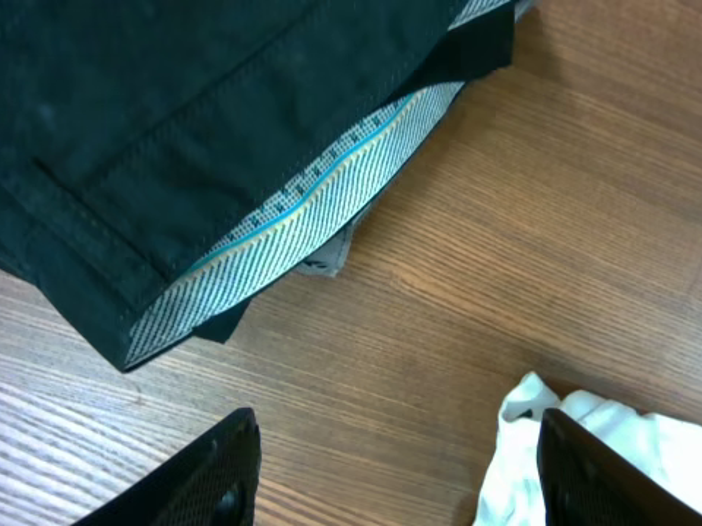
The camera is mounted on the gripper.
[request] Is the black garment seen at x=133, y=114 sitting left or right of the fingertips?
[reply] left
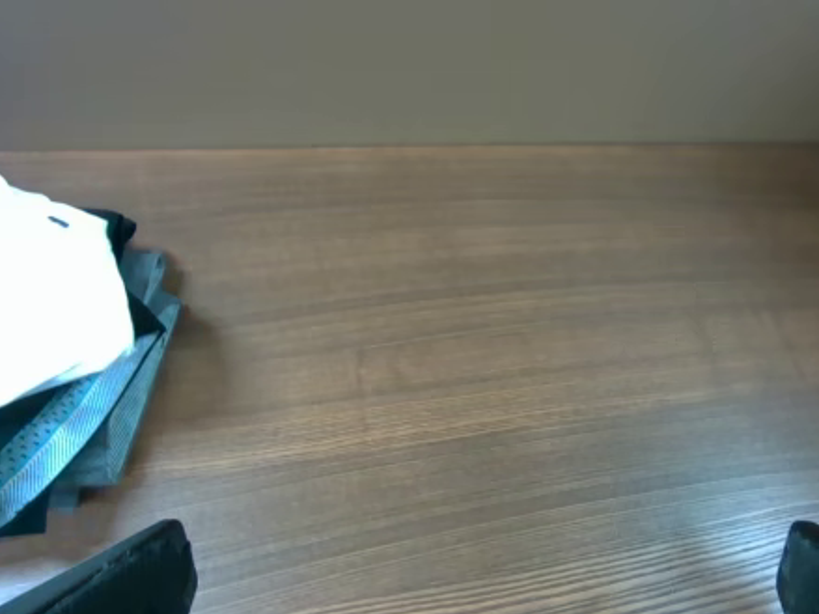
[request] Is the white cloth seen at x=12, y=308 sitting left or right of the fingertips?
[reply] left
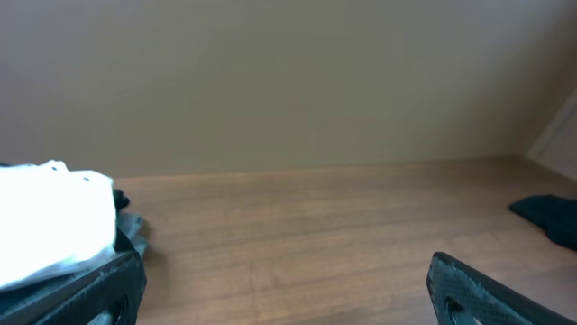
[request] Is the white cloth seen at x=57, y=199 sitting left or right of the fingertips?
[reply] left
